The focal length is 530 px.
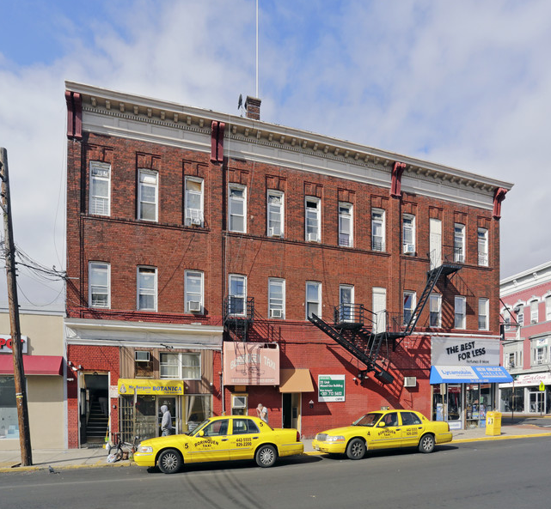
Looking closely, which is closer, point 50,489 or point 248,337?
point 50,489

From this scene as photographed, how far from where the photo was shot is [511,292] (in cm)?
4852

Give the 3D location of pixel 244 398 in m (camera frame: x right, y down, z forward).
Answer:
(-1.22, 5.70, 20.96)

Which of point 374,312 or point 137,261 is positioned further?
point 374,312

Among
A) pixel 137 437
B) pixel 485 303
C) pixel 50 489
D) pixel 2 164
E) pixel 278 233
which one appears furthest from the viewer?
pixel 485 303

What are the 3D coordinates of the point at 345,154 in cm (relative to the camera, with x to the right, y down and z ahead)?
(325, -464, 2449)

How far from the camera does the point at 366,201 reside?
82.1ft

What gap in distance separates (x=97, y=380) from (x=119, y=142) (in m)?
9.00

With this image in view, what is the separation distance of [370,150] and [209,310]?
10.7 m

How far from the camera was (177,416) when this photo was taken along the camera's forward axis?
19.9 metres

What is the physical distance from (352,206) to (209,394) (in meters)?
10.7

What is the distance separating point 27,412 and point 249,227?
10.7 meters

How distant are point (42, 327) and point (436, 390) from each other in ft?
58.6

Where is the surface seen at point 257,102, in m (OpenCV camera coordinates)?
(-0.84, -7.04, 24.55)

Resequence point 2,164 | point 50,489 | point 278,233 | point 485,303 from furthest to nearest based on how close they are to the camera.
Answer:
point 485,303
point 278,233
point 2,164
point 50,489

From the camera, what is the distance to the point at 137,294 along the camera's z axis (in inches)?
791

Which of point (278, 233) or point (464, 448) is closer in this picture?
point (464, 448)

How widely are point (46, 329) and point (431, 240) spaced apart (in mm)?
18337

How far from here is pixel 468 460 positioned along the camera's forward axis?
51.5 feet

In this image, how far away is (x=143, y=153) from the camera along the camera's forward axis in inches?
820

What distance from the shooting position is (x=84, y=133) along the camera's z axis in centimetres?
1991

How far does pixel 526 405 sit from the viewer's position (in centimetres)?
4516

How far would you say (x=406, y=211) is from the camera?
2627cm
